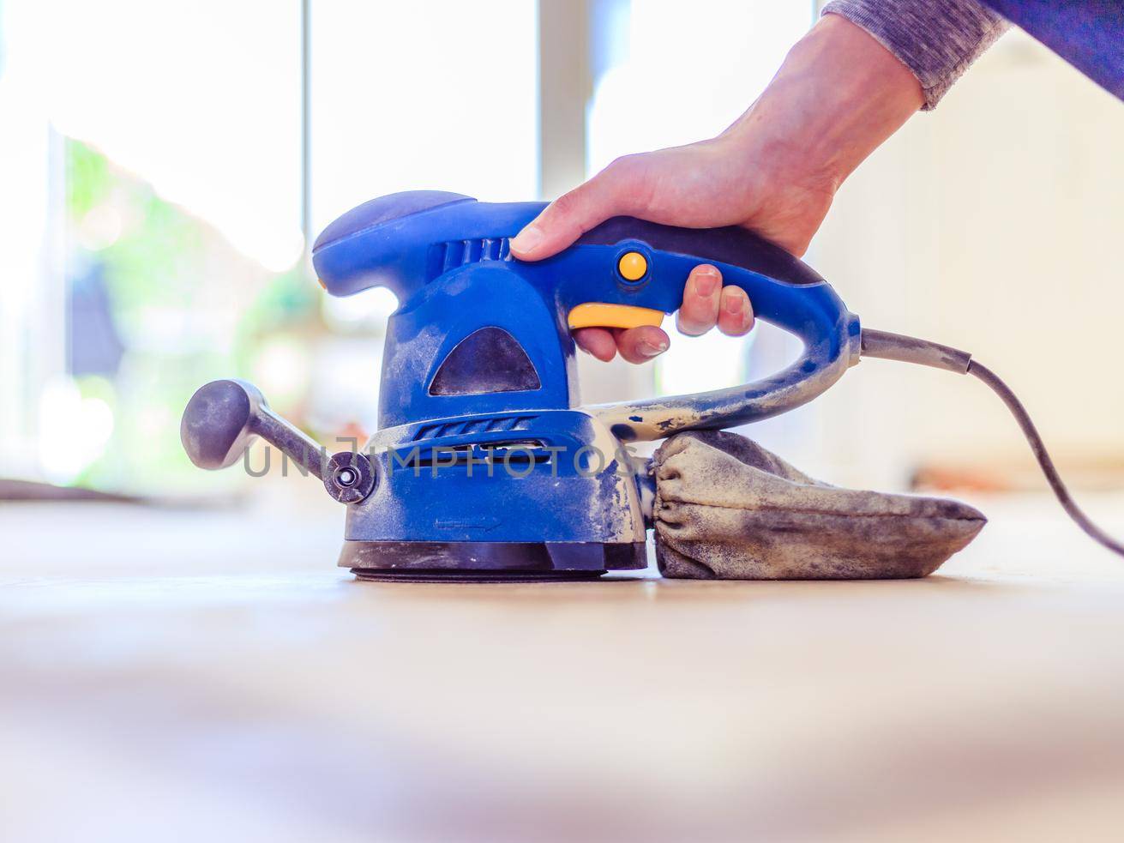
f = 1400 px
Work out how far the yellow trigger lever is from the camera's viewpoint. 69.2 cm
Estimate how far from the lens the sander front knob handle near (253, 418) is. 67.5 cm
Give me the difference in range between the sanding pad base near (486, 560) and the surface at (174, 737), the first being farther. 24.2 cm
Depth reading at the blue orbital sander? 66.9 cm
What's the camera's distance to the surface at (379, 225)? 69.6 cm
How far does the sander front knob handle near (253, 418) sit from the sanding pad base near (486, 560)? 13.2 cm
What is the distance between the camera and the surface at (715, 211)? 73.0 cm
